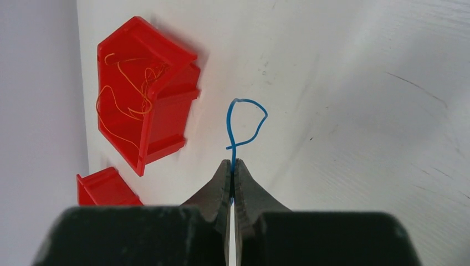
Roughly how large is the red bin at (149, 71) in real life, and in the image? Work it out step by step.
True size ≈ 16.1 cm
Opposite edges: (102, 41), (183, 133)
Size in the image = √((183 − 102)² + (133 − 41)²) = 123 px
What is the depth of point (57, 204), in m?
0.719
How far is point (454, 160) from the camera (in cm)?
18.0
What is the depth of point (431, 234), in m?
0.203
